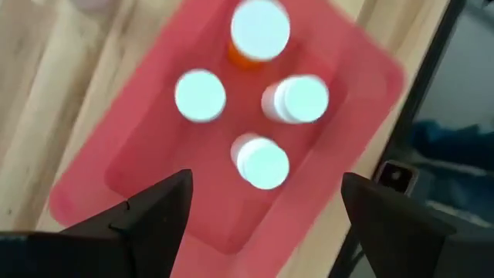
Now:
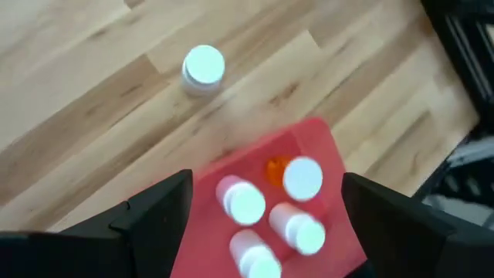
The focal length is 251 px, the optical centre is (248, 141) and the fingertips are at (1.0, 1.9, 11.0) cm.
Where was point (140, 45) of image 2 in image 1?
out of view
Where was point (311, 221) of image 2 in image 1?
[298, 78]
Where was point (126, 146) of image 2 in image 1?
[59, 106]
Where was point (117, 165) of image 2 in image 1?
[62, 130]
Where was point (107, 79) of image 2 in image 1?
out of view
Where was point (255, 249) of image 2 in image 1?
[251, 142]
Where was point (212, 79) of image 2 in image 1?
out of view
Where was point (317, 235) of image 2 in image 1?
[313, 91]
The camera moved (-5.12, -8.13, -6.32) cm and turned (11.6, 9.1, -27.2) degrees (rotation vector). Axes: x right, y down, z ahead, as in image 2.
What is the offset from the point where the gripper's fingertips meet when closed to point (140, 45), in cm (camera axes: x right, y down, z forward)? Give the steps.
In image 1: out of view, so can't triangulate
Depth ≈ 27.6 cm
Right of the camera ≈ -12.1 cm
Down from the camera ≈ -10.6 cm
From the fingertips = (right, down, depth) − fingertips = (-12.1, -10.6, 27.6) − (1.0, 1.9, 11.0) = (-13.1, -12.5, 16.6) cm
Would closing now pinch that exact spot? no
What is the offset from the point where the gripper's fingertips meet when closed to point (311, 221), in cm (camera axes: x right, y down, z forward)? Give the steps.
In image 1: (298, 78)
Lens distortion: small
With the camera's turn undone = (298, 78) rotated by (-11.6, -9.1, 27.2) degrees = (269, 148)
Parallax in y = 148 − 221 = -73 px
Pixels from centre = 148 − 141 = 7 px
Depth = (focal length × move down − pixels from centre × move ahead) / parallax = (251 × (-8.13) − 7 × (-6.32)) / (-73) = (-2040.63 − (-44.24)) / (-73) = -1996.39 / (-73) = 27.3 cm
Right of the camera = (x − centre x) × depth / focal length = (311 − 248) × 27.3 / 251 = 6.9 cm
Down from the camera = (y − centre y) × depth / focal length = (221 − 141) × 27.3 / 251 = 8.7 cm
From the fingertips = (right, down, depth) − fingertips = (6.9, 8.7, 27.3) − (1.0, 1.9, 11.0) = (5.9, 6.8, 16.3) cm
Would closing now pinch that exact spot? no
